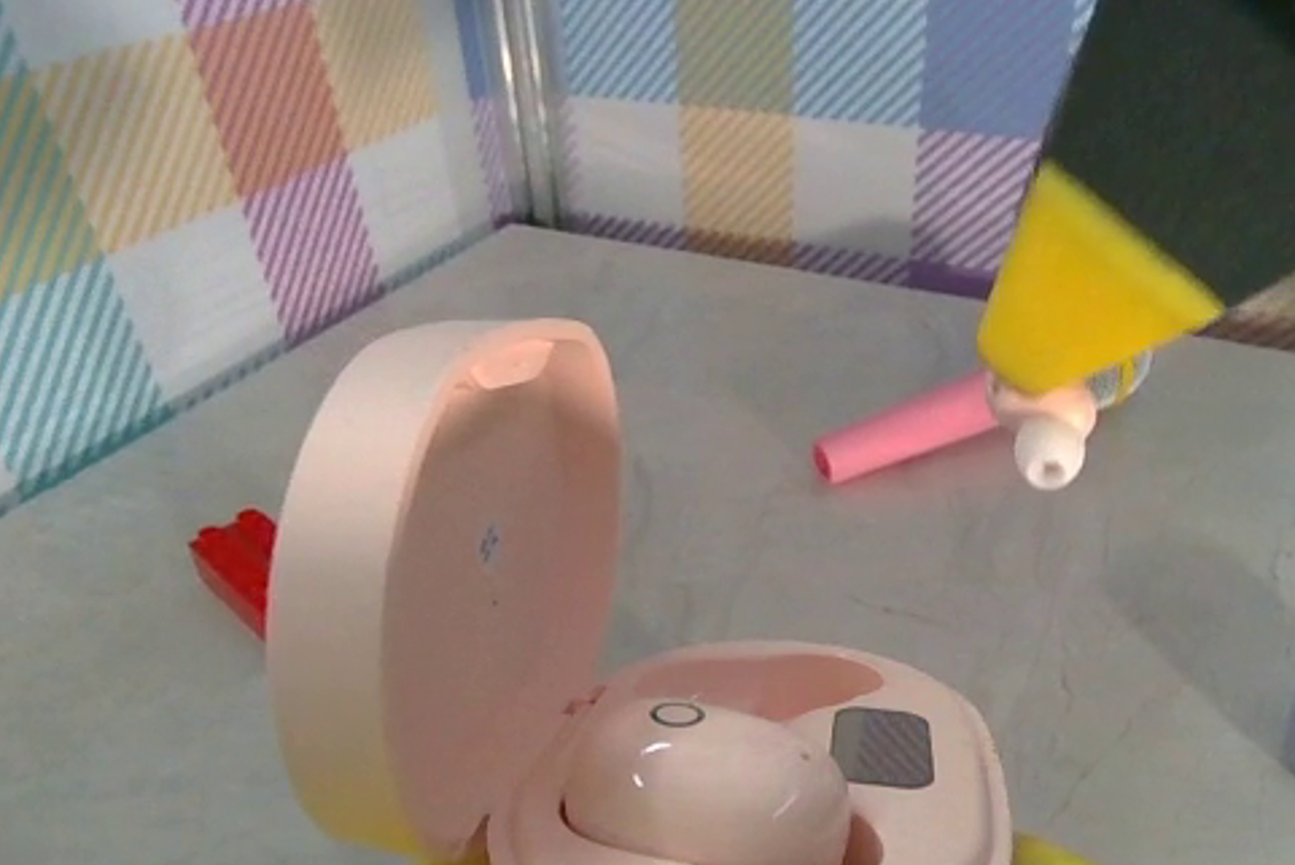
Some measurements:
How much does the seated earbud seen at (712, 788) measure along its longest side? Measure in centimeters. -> 2.1
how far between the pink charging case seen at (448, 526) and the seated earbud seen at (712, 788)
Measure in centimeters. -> 2.8
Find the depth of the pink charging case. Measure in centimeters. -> 8.0
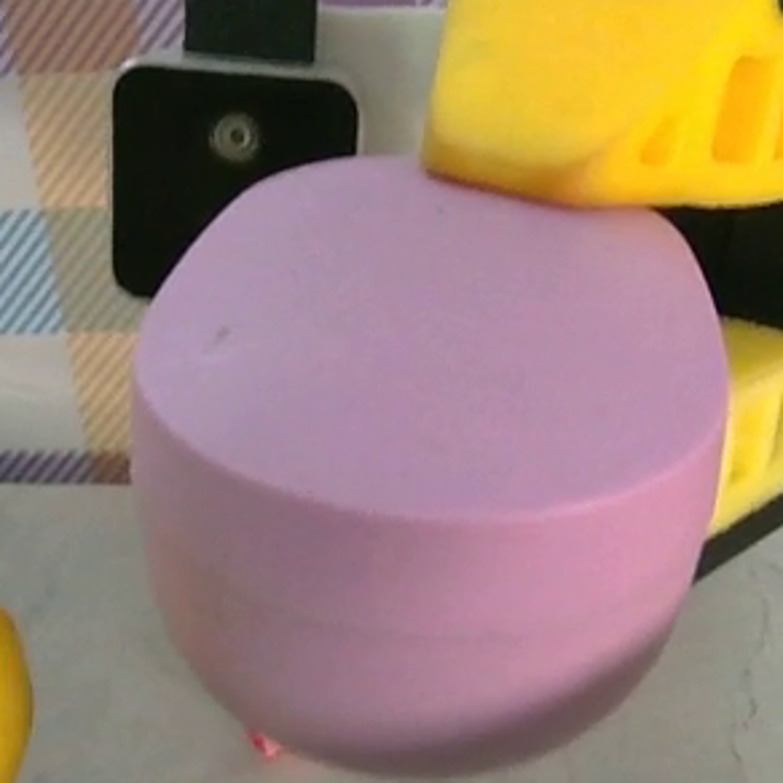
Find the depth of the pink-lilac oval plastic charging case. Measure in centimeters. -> 6.4
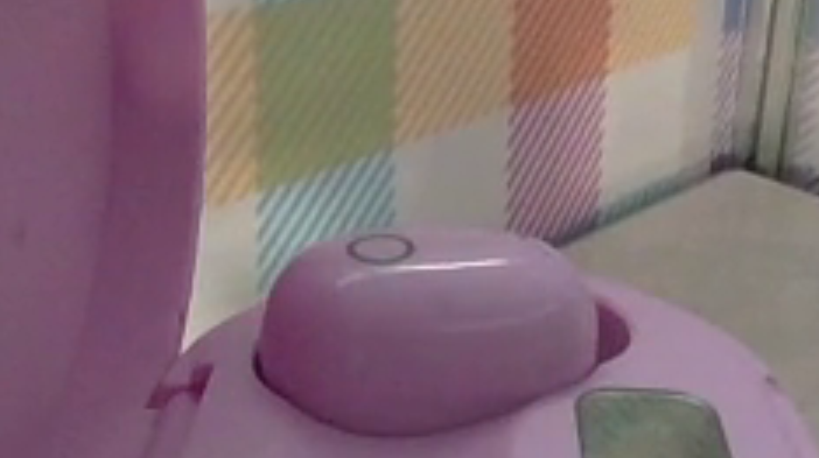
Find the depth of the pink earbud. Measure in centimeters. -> 8.0
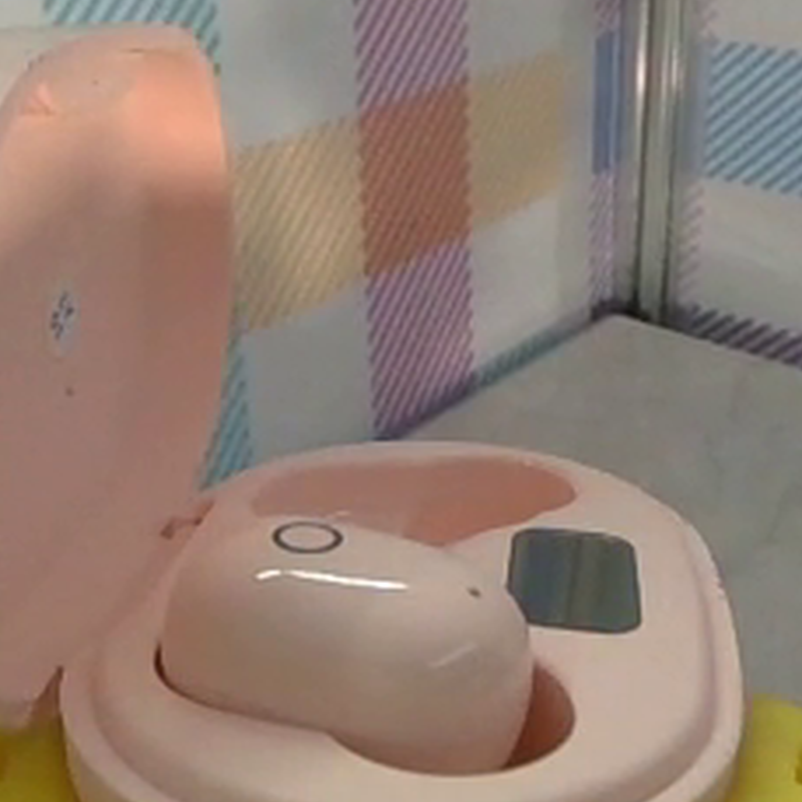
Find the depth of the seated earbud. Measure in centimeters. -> 7.2
